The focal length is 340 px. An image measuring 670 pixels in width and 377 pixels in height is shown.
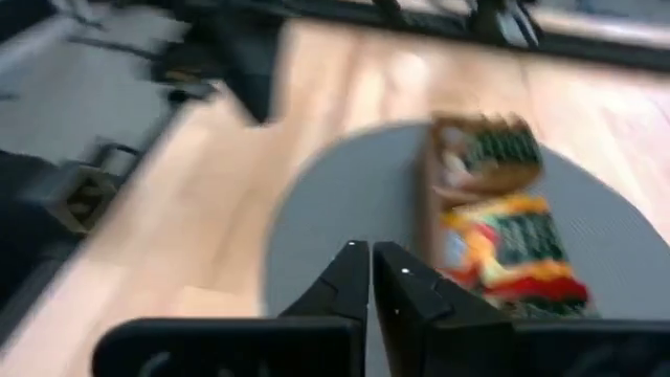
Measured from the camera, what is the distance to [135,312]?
24.5 centimetres

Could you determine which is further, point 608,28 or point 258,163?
point 608,28

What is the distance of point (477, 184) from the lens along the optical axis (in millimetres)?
274

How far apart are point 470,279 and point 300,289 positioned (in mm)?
123

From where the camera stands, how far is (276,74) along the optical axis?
0.761 ft

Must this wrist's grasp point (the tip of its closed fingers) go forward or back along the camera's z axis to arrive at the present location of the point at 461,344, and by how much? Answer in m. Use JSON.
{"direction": "back", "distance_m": 0.060}

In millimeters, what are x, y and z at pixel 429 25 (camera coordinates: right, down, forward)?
(143, -256, 522)

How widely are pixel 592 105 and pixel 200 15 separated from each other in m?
0.489

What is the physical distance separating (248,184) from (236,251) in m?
0.072

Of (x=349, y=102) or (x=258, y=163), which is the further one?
(x=349, y=102)

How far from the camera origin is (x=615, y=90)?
47.8 cm

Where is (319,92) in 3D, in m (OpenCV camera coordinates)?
(-0.021, -0.124, 0.424)

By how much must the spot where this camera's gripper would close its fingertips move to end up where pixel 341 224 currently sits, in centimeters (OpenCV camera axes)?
(-0.6, 1.0, 19.1)

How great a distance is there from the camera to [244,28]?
0.214m

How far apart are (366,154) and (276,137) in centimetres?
9.9

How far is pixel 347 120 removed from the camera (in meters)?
0.395

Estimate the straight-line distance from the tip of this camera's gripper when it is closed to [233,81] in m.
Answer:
0.163

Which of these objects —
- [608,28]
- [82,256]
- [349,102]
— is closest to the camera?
[82,256]

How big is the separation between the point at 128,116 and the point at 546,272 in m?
0.419

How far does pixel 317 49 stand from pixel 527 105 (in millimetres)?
293

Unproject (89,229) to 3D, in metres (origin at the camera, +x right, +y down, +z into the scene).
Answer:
(-0.202, 0.031, 0.277)

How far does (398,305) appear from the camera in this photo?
7.8 cm

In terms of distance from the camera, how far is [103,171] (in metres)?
0.290

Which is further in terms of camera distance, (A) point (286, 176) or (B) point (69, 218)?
(A) point (286, 176)

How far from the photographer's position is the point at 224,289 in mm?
259

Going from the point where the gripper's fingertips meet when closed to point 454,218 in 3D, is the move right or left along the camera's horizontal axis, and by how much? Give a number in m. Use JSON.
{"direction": "right", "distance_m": 0.082}

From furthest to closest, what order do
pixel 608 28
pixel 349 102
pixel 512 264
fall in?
1. pixel 608 28
2. pixel 349 102
3. pixel 512 264
